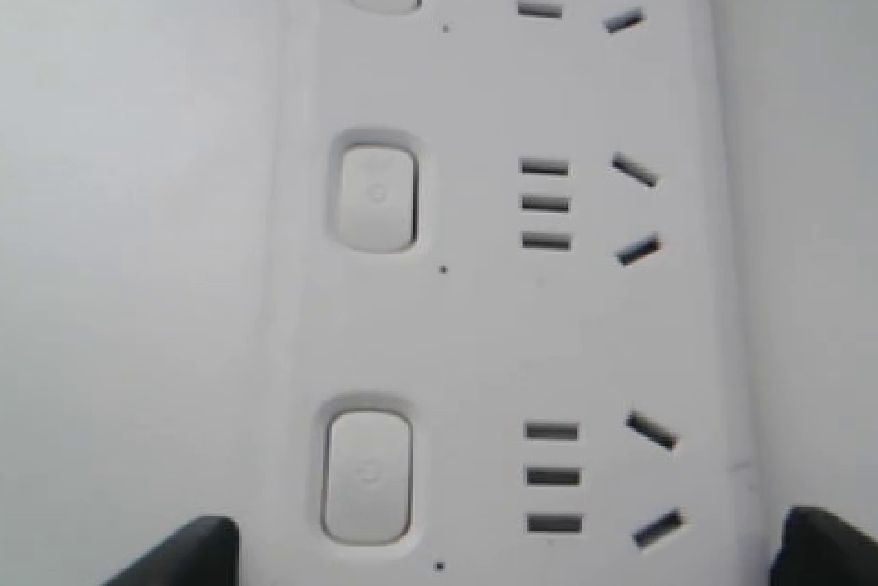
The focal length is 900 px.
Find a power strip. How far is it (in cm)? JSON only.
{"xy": [506, 542], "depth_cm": 11.7}
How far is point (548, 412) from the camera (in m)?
0.12
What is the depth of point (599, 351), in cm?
12.9
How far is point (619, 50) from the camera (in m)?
0.15
